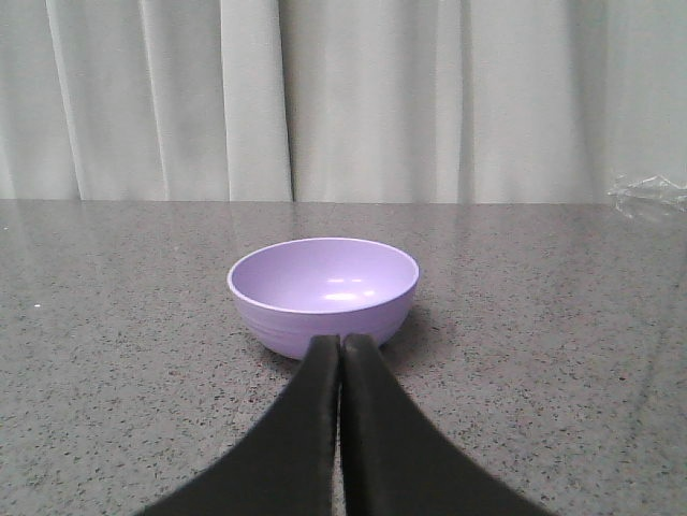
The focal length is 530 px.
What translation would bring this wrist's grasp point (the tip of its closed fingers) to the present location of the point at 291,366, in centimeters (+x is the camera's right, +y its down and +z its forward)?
(-3.4, 5.5, 24.0)

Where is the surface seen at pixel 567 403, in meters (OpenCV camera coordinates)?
(0.135, 0.097, 0.318)

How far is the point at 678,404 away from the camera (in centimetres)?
31.4

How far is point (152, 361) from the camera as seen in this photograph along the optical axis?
374 millimetres

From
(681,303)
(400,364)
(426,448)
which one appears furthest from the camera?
(681,303)

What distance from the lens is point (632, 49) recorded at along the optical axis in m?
0.68

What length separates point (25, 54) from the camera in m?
0.74

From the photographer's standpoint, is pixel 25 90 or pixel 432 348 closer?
pixel 432 348

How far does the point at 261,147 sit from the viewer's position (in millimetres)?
743

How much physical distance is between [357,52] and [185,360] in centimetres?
49.2

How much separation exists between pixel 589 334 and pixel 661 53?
468 mm

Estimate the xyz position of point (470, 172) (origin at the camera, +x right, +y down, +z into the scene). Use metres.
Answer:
(0.181, -0.096, 0.741)

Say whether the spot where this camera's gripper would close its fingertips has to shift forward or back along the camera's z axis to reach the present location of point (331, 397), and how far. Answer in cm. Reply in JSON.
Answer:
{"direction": "back", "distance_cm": 3.2}

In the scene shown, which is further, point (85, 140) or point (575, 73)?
point (85, 140)

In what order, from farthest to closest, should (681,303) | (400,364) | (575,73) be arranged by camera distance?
(575,73) → (681,303) → (400,364)

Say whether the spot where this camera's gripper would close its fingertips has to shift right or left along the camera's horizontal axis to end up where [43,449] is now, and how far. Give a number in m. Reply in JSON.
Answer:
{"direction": "left", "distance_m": 0.163}

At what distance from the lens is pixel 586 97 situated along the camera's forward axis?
2.263 ft

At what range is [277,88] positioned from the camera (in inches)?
27.95

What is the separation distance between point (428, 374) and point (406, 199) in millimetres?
431

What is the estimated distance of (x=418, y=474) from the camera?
67 millimetres

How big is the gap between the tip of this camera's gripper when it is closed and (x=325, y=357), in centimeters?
2.0

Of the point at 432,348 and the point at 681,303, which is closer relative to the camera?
the point at 432,348

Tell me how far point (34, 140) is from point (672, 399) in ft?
2.75

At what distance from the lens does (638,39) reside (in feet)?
2.21

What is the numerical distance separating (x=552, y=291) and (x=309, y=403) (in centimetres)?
42.2

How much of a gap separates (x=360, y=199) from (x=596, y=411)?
1.619 feet

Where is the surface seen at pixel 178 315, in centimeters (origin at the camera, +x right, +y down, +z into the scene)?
(-13.4, 6.1, 43.9)
